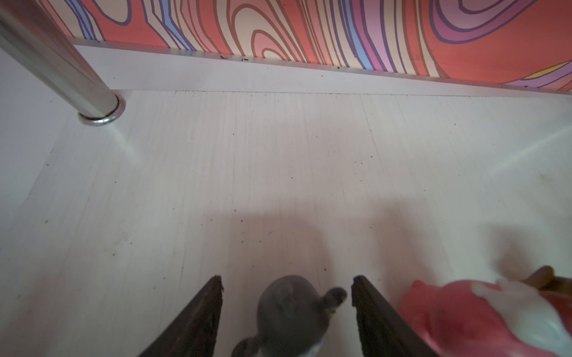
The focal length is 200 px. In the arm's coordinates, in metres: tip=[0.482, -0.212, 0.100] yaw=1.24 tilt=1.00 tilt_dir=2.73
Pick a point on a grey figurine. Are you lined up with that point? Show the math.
Grey figurine: at (290, 312)
Where the gripper would land if lowered vertically: (282, 289)
Error right in the image ≈ -0.002 m
Error up in the image ≈ -0.008 m
Image right, in the arm's axes = (cos(yaw), sin(yaw)) = (cos(1.24), sin(1.24)) = (0.325, 0.946)
Image up, in the arm's axes = (-sin(yaw), cos(yaw)) = (-0.946, 0.325)
Move = error right × image right + error up × image up = -0.002 × (0.325, 0.946) + (-0.008) × (-0.946, 0.325) = (0.007, -0.004) m
Goal = tip + move = (0.482, -0.212) + (0.007, -0.004) = (0.489, -0.216) m
Length of the move = √(0.007² + (-0.004)²) = 0.008 m
Lined up (within 0.02 m)? 0.008 < 0.02, so yes
